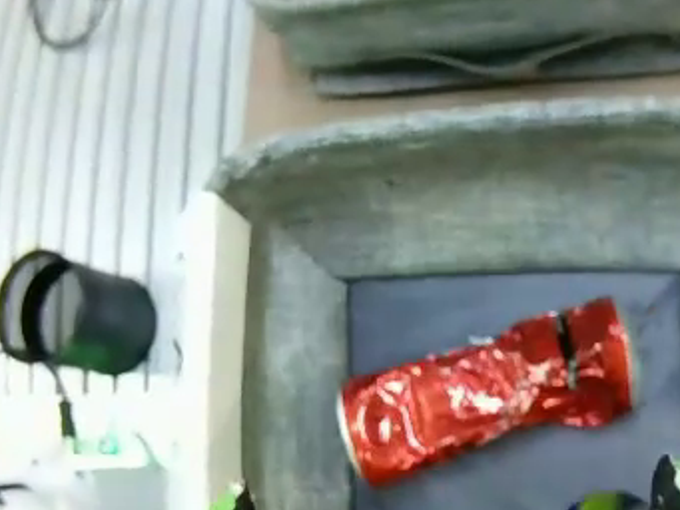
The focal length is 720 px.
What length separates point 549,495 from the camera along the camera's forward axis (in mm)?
306

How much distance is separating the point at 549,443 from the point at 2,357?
491 mm

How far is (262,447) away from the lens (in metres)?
0.31

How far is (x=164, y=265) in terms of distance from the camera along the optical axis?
0.57m

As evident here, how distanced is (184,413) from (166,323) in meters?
0.31

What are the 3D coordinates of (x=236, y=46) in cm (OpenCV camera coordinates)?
(-8.8, -17.3, 58.6)

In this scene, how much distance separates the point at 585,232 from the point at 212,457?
0.19 metres

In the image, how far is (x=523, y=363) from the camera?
0.28 m

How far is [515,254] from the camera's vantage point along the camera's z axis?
1.068 ft

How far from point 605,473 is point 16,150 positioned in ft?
1.92

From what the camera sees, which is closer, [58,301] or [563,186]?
[563,186]

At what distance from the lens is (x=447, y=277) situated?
340 mm

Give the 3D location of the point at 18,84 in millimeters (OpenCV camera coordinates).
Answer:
(-320, -172, 666)

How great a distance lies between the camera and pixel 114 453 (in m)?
0.50

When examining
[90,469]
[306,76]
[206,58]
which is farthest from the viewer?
[206,58]

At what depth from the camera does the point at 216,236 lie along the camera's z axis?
0.28 meters

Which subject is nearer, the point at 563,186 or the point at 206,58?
the point at 563,186
